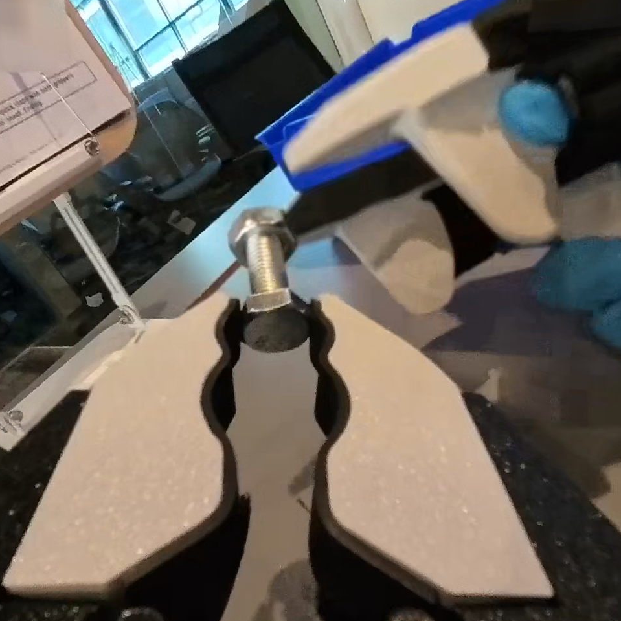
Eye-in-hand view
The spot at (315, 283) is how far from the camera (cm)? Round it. Depth: 40 centimeters.
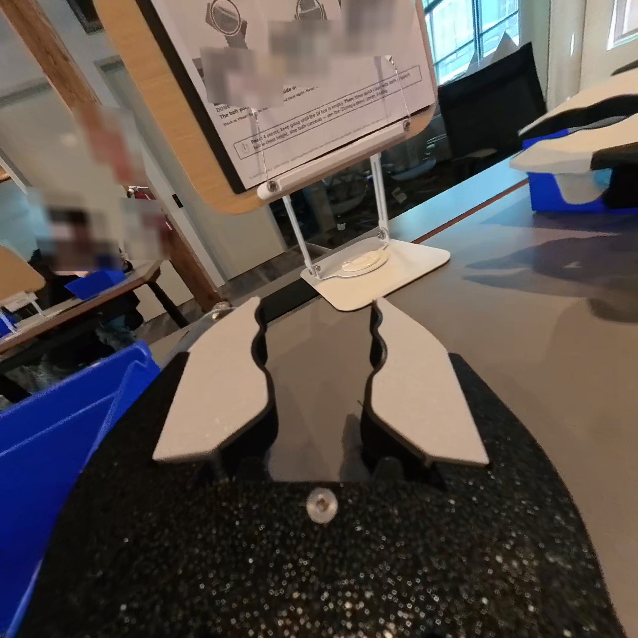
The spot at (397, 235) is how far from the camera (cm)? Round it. Depth: 49 centimeters.
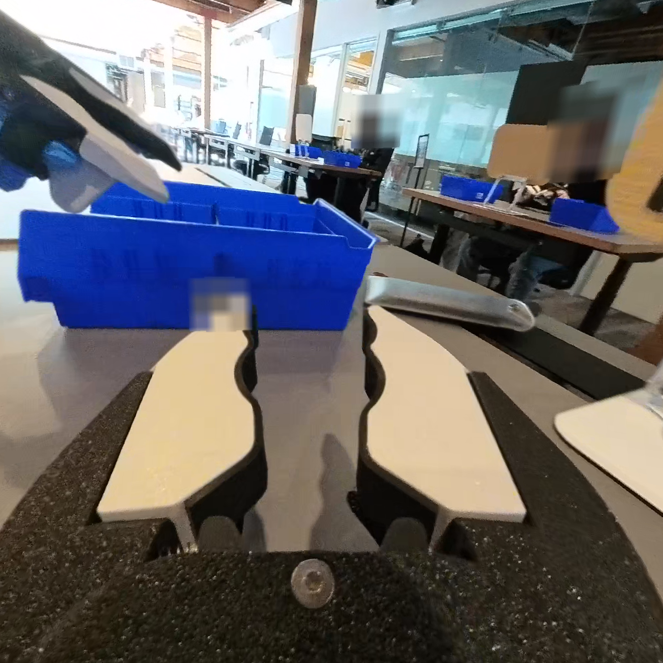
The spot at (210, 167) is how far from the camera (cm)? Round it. Depth: 149 centimeters.
